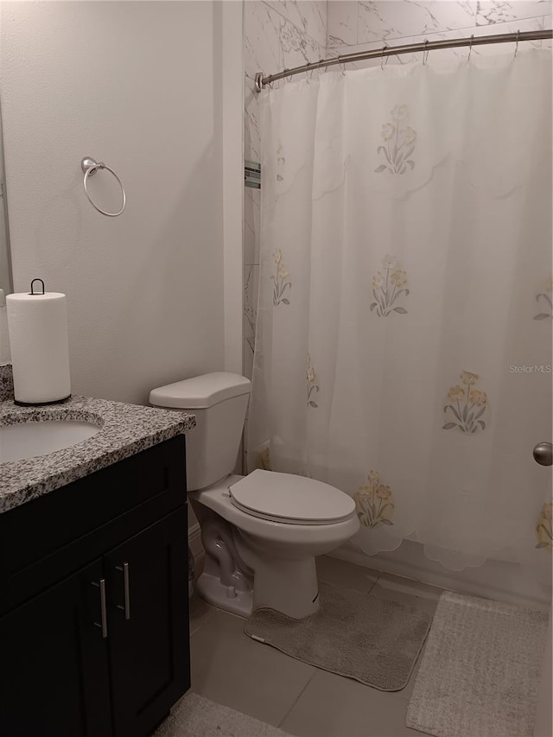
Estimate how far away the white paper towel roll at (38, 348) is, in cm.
151.2
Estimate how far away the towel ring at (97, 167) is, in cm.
176.4
